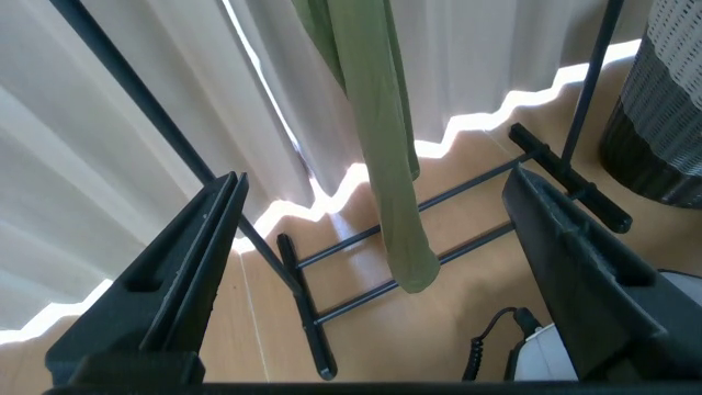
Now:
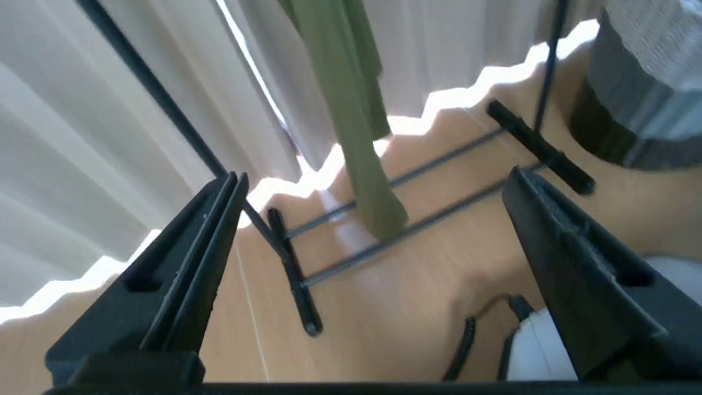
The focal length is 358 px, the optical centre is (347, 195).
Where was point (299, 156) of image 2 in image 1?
[312, 179]
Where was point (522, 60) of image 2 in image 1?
[549, 85]
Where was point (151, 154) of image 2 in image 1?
[159, 179]
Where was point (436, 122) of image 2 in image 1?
[455, 144]
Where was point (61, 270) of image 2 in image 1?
[61, 293]
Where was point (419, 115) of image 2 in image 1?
[439, 140]
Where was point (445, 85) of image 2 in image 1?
[468, 108]
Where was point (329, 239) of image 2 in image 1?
[344, 270]
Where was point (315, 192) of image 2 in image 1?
[327, 217]
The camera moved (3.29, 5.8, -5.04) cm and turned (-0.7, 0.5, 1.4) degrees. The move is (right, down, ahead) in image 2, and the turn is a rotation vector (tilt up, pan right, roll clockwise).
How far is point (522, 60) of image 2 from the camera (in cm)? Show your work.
In image 1: (549, 85)
Lens distortion: small
Corrected for the turn = (549, 85) rotated by (0.7, -0.5, -1.4) degrees = (543, 76)
Shift in x = 543 - 522 = 21 px
Pixels from centre = 543 - 347 = 196 px
Depth = (focal length * move right - pixels from centre * move ahead) / shift = (358 * 3.29 - 196 * (-5.04)) / 21 = (1177.82 - (-987.84)) / 21 = 2165.66 / 21 = 103.1 cm
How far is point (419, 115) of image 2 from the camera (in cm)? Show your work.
In image 1: (439, 140)
Lens distortion: small
Corrected for the turn = (439, 140) rotated by (0.7, -0.5, -1.4) degrees = (434, 133)
Shift in y = 133 - 115 = 18 px
Pixels from centre = 133 - 195 = -62 px
Depth = (focal length * move down - pixels from centre * move ahead) / shift = (358 * 5.8 - (-62) * (-5.04)) / 18 = (2076.4 - 312.48) / 18 = 1763.92 / 18 = 98.0 cm
